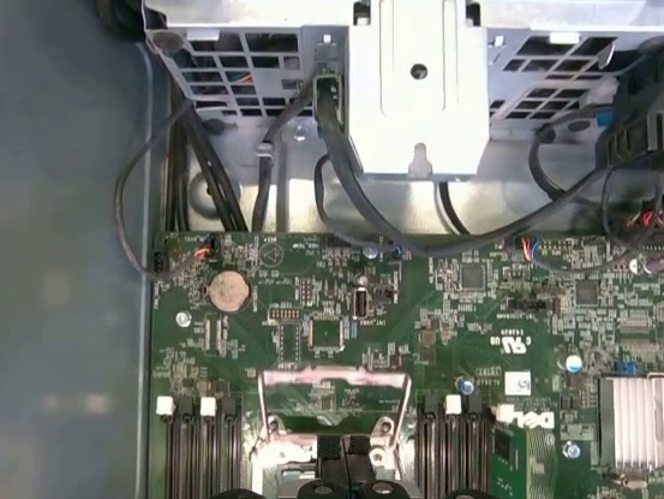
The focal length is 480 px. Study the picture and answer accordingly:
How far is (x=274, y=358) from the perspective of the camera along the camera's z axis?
237mm

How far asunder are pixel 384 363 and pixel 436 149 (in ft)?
0.383

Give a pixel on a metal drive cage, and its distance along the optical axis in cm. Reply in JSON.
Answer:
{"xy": [414, 72], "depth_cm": 17.1}

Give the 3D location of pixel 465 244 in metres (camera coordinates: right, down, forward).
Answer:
(0.065, -0.002, 0.236)

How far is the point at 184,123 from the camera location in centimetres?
24.9

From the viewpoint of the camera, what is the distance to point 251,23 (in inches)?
6.73

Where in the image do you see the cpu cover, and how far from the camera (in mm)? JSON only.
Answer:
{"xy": [329, 373], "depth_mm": 237}

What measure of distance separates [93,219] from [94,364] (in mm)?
57

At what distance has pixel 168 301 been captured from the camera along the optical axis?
0.782 ft

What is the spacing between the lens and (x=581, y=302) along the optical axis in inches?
9.60

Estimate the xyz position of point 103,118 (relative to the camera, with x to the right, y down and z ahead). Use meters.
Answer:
(-0.093, -0.053, 0.191)

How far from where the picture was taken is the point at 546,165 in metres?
0.266

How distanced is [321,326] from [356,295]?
0.084 feet

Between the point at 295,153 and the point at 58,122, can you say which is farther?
the point at 295,153

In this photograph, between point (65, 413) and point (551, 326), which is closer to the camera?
point (65, 413)

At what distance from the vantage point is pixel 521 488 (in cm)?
20.3

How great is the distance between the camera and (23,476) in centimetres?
13.4

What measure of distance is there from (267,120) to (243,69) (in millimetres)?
58
